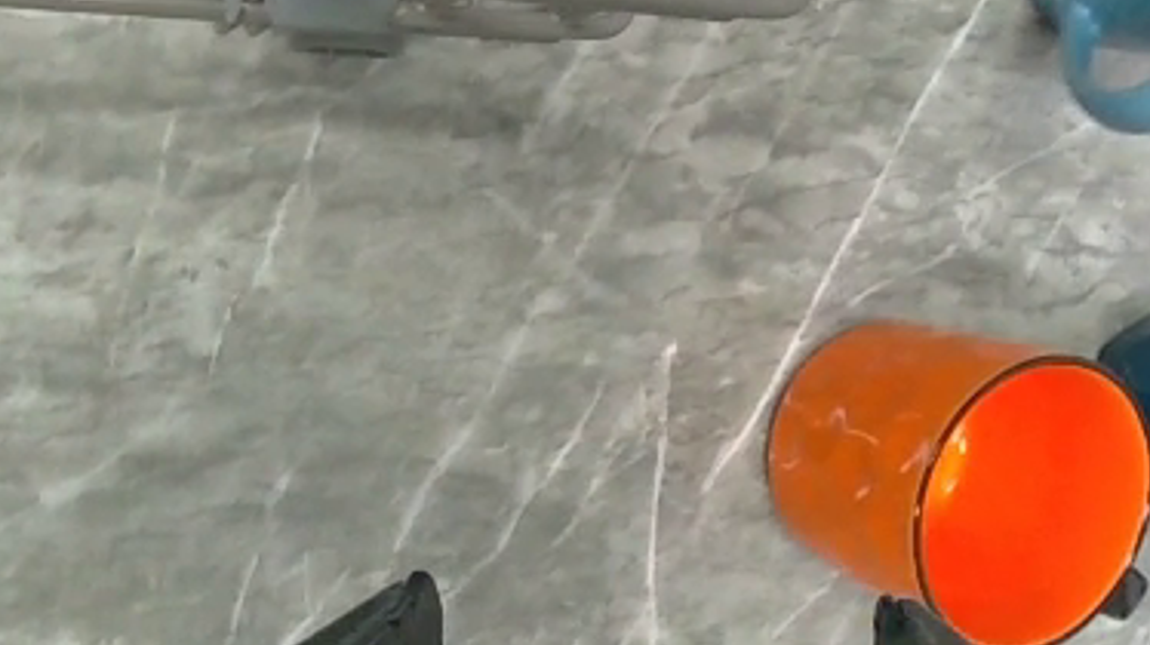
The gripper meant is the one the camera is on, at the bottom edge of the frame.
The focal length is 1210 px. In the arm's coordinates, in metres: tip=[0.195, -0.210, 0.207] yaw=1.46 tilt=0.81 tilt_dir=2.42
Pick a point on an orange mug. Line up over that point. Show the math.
Orange mug: pixel (970, 474)
Where the gripper would land: (298, 378)
Offset right in the picture ≈ 0.207 m
Offset up in the picture ≈ -0.043 m
Picture right, in the arm's axes = (cos(yaw), sin(yaw)) = (cos(1.46), sin(1.46)) = (0.111, 0.994)
Picture up, in the arm's axes = (-sin(yaw), cos(yaw)) = (-0.994, 0.111)
Move = offset right × picture right + offset up × picture up = 0.207 × (0.111, 0.994) + (-0.043) × (-0.994, 0.111) = (0.066, 0.201) m
New position = tip + move = (0.195, -0.210) + (0.066, 0.201) = (0.261, -0.009) m
Length of the move = √(0.066² + 0.201²) = 0.212 m
Lined up before moving (within 0.02 m)? 0.212 ≥ 0.02, so no
